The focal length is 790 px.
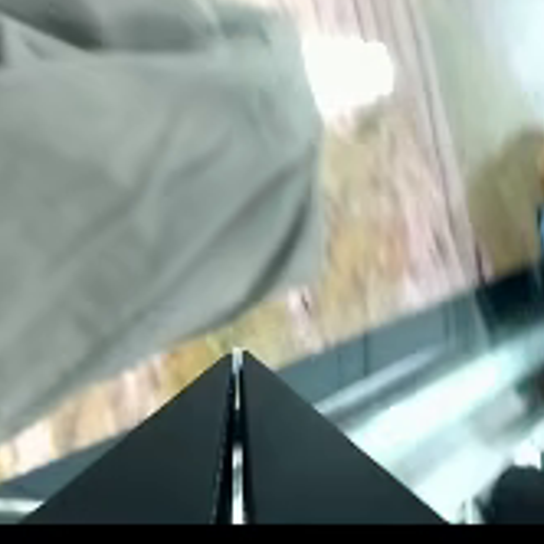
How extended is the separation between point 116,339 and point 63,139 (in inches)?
4.21

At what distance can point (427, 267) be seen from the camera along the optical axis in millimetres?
684

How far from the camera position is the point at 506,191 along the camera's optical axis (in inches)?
31.04

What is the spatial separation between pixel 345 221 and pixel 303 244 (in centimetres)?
5.6

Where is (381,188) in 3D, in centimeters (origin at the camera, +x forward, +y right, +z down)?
(62.6, 8.7, -6.6)

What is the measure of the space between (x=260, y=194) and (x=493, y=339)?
35.8 cm

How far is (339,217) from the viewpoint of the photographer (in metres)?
0.585

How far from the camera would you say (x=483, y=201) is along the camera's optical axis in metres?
0.755

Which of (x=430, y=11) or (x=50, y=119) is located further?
(x=430, y=11)

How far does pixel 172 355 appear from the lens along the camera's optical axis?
18.18 inches

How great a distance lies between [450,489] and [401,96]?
0.333m

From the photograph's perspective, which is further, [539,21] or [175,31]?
[539,21]

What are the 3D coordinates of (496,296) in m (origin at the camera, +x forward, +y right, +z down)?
(0.780, 0.219, 0.024)

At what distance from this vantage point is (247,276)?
50.2 centimetres

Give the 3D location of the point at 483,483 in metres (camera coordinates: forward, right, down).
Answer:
(0.707, 0.186, 0.187)

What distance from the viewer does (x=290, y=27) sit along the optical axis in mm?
536

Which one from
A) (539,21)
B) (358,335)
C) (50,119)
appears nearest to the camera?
(50,119)

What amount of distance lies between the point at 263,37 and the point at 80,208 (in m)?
0.189

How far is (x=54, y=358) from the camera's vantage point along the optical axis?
0.376 metres

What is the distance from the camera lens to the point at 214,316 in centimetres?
47.8

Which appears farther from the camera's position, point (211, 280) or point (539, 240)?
point (539, 240)

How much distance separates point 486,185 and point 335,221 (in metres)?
0.239

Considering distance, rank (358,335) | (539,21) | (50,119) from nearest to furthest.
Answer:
(50,119) < (358,335) < (539,21)
